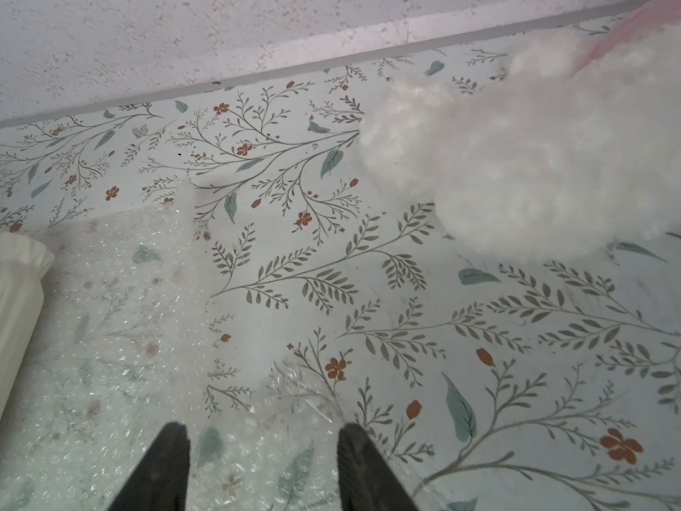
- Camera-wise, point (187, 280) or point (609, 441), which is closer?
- Point (609, 441)
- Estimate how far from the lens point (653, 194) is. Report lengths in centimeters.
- 16.1 centimetres
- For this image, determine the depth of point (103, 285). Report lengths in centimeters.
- 29.0 centimetres
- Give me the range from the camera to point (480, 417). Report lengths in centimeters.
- 22.6 centimetres
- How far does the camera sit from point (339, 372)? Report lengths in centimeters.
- 24.2 centimetres
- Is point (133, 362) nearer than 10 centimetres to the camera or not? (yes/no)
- No
